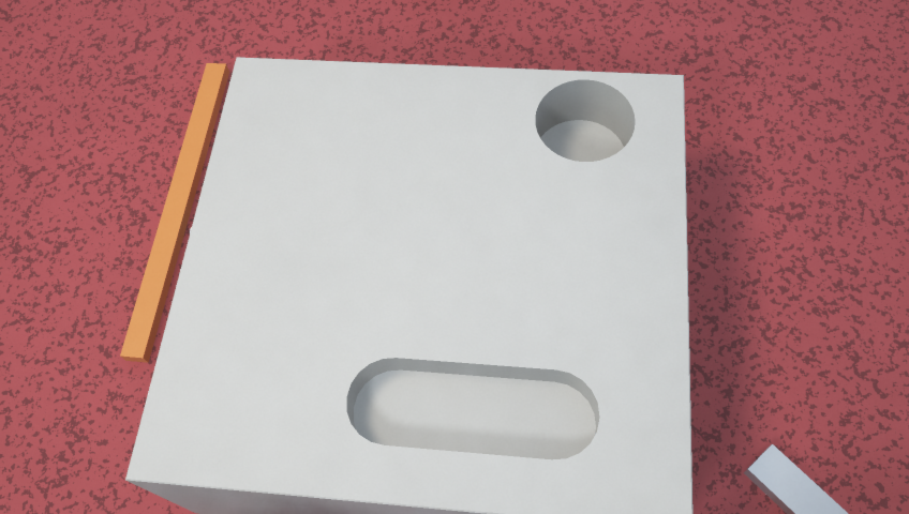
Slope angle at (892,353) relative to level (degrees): 0
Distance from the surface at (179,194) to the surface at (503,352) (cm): 22
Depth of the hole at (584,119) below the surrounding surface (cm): 3
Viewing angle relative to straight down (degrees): 26
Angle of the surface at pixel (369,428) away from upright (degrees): 90
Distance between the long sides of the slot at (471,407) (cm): 3
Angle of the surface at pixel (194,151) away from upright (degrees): 89
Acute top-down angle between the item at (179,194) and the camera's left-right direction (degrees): 84
